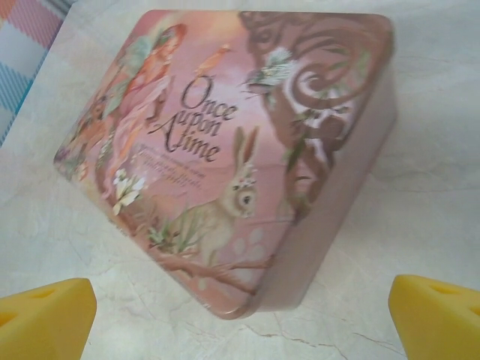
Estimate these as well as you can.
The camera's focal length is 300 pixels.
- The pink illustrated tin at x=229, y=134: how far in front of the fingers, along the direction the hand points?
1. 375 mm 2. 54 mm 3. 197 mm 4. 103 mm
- 4
